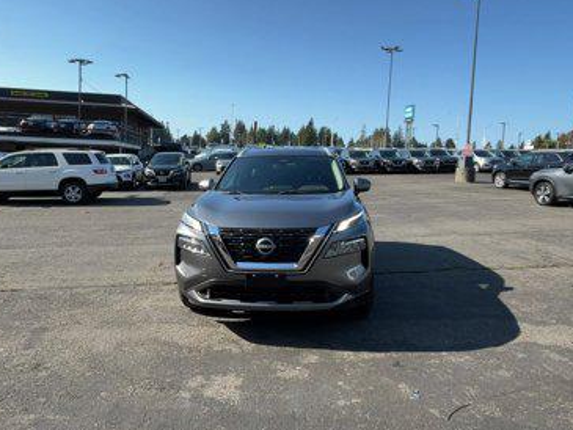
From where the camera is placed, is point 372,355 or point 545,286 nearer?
point 372,355

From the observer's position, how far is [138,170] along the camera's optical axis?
20828 millimetres

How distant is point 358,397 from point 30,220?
10.4m

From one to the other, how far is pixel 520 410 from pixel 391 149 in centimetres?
3421

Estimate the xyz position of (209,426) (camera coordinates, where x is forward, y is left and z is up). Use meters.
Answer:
(3.03, 0.49, -1.32)

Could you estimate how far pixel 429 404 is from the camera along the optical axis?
3.31 metres

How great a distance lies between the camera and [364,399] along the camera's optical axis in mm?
3359

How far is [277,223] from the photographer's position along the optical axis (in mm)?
4142

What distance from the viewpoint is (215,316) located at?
14.8ft

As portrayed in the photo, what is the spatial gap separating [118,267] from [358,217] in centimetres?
397

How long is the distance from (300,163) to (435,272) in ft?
8.10

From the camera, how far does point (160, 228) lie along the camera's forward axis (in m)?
10.3

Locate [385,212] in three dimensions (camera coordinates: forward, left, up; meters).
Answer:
(12.83, -2.67, 0.08)

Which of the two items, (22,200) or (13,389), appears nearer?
(13,389)

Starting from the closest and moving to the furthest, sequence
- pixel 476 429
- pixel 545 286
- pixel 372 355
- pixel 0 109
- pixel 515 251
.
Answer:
pixel 476 429, pixel 372 355, pixel 545 286, pixel 515 251, pixel 0 109

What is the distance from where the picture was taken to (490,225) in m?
10.8

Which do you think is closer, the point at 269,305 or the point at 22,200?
the point at 269,305

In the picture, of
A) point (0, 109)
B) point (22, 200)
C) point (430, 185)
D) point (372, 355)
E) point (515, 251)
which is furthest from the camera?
point (0, 109)

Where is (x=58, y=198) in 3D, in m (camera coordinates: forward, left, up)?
(16.12, 7.89, 0.59)

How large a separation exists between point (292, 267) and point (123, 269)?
3.65 metres

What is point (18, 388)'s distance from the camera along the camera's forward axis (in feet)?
11.3

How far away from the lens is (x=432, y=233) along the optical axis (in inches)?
385

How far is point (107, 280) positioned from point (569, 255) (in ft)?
23.6
